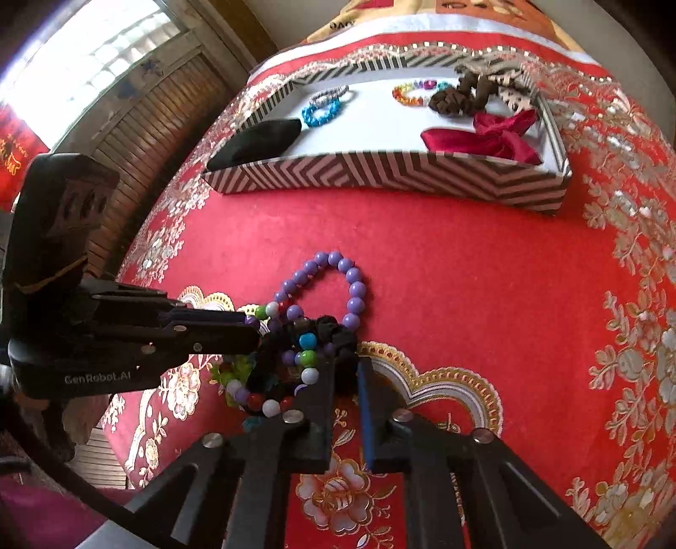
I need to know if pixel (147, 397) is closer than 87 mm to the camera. no
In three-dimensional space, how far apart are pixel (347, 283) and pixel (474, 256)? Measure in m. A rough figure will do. 0.08 m
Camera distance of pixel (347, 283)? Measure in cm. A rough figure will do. 16 cm
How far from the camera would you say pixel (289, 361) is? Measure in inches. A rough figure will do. 5 in
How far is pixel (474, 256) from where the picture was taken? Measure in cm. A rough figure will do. 13 cm
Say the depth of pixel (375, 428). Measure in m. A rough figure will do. 0.07 m
